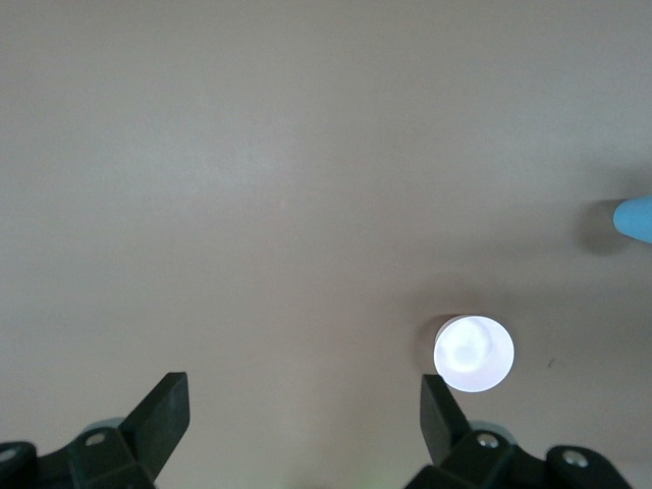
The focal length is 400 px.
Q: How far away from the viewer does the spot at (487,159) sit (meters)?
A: 0.591 meters
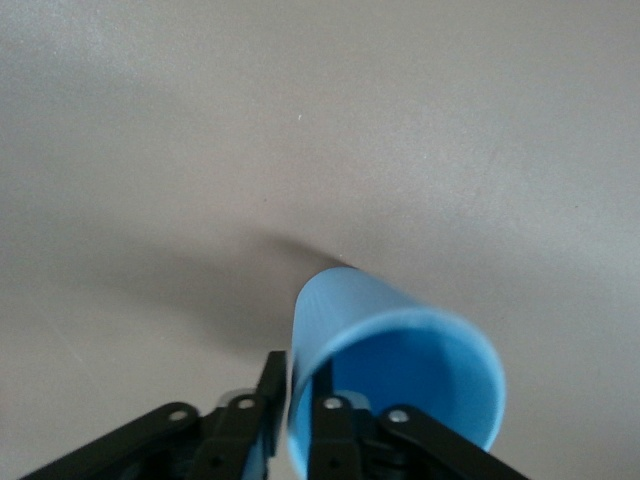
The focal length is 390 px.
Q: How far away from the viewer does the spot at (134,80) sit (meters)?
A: 0.188 meters
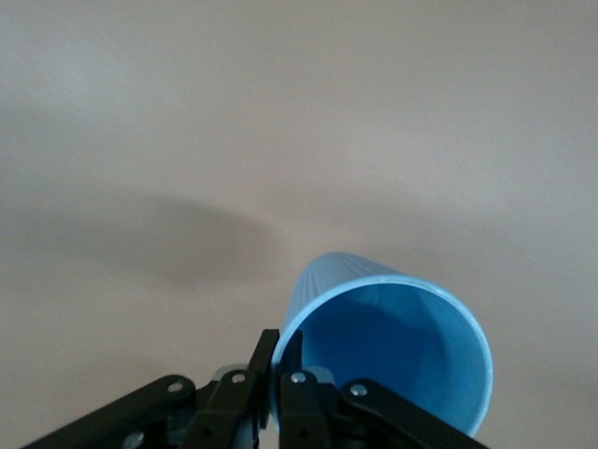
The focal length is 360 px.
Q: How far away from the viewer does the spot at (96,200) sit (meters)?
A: 0.295 meters
